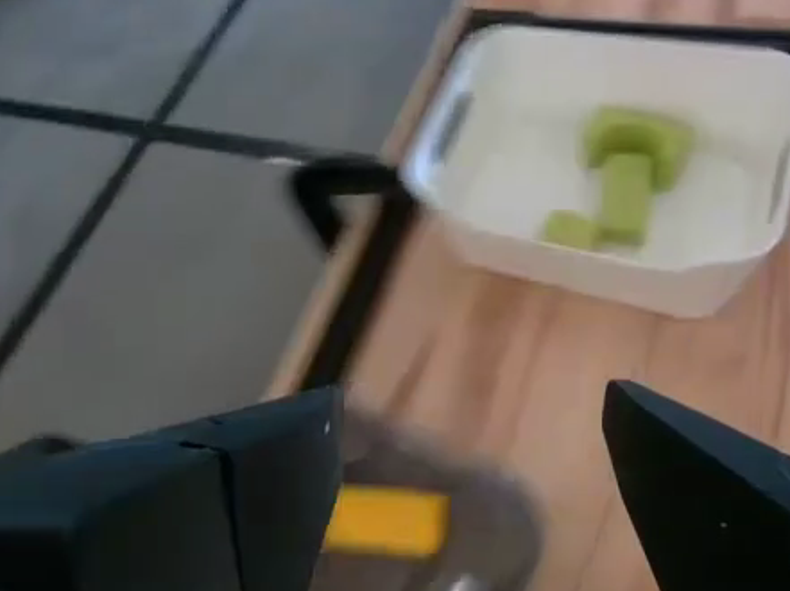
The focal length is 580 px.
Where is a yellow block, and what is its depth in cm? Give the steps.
Position in the image: (389, 520)
Edges: (384, 553), (390, 487)
Size in the image = sqrt((390 - 384)**2 + (553 - 487)**2) = 66 px
True size ~ 3.3 cm
Depth = focal length * true size / size in the image = 580 * 3.3 / 66 = 29.0 cm
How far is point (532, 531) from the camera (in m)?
0.30
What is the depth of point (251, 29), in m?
2.02
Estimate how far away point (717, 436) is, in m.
0.08
